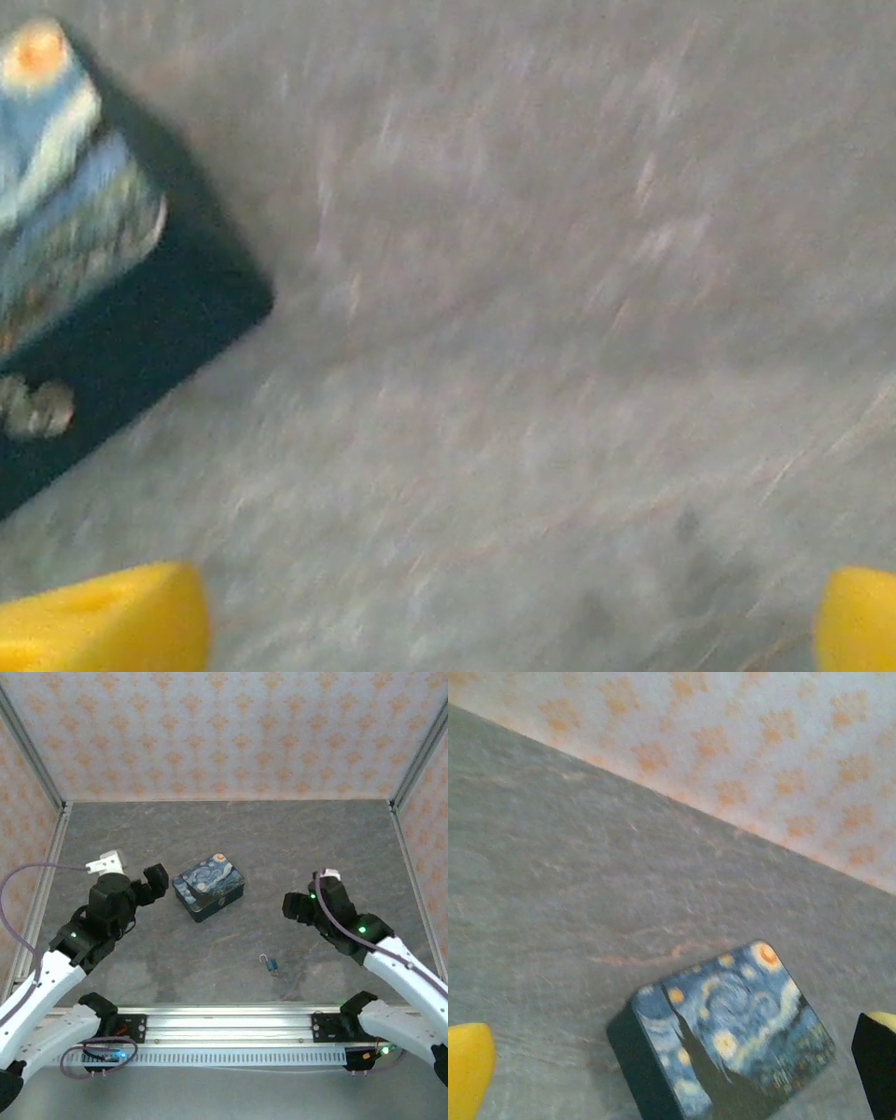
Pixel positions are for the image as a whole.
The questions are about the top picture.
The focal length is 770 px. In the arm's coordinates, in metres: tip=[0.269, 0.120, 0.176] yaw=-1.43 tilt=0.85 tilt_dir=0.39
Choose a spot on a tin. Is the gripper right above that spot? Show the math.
Tin: at (16, 263)
Where the gripper would land: (652, 604)
Gap right in the image ≈ -0.198 m
Gap up in the image ≈ 0.107 m
Image right, in the arm's axes = (cos(yaw), sin(yaw)) = (cos(-1.43), sin(-1.43)) = (0.140, -0.990)
Image up, in the arm's axes = (-sin(yaw), cos(yaw)) = (0.990, 0.140)
Move = gap right * image right + gap up * image up = -0.198 * (0.140, -0.990) + 0.107 * (0.990, 0.140) = (0.078, 0.211) m
New position = tip + move = (0.269, 0.120) + (0.078, 0.211) = (0.347, 0.331) m
Distance to move = sqrt(0.078^2 + 0.211^2) = 0.225 m
Lined up (within 0.02 m)? 0.225 >= 0.02, so no
